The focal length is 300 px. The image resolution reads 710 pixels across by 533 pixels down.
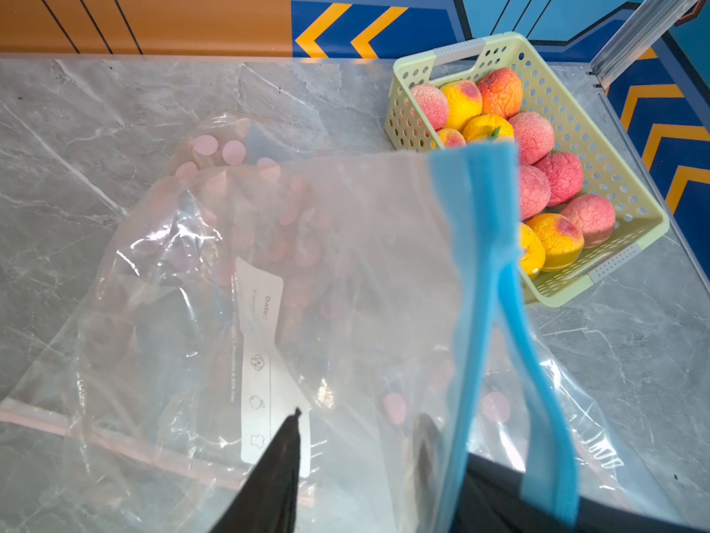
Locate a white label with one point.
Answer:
(261, 369)

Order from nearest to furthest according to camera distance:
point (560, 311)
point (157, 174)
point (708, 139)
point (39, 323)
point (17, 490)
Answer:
point (17, 490) < point (39, 323) < point (157, 174) < point (560, 311) < point (708, 139)

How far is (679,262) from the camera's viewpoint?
0.420 metres

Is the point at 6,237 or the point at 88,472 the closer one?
the point at 88,472

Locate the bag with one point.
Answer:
(358, 276)

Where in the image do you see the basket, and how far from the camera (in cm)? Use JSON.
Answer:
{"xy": [607, 174], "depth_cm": 35.9}

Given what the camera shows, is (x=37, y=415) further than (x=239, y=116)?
No

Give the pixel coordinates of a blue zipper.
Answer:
(472,276)

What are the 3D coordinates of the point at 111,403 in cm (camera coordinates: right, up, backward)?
(-21.0, -11.1, -26.2)

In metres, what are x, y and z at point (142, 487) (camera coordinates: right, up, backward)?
(-0.173, -0.168, -0.249)

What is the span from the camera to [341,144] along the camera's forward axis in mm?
387

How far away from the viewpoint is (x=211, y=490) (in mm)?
255

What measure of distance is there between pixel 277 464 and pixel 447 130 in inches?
14.07

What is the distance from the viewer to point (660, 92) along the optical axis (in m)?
0.500

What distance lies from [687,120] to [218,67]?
0.726 meters

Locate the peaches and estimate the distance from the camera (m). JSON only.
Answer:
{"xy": [532, 139], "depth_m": 0.371}

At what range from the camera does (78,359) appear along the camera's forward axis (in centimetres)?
26.8

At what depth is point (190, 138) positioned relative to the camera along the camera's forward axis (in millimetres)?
344

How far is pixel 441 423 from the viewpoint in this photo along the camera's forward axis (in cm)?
29.2

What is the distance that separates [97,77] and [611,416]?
70.5 centimetres

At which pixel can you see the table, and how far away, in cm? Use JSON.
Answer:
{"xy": [34, 184], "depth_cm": 30.9}

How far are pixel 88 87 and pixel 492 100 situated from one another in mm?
499

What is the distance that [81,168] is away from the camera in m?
0.322
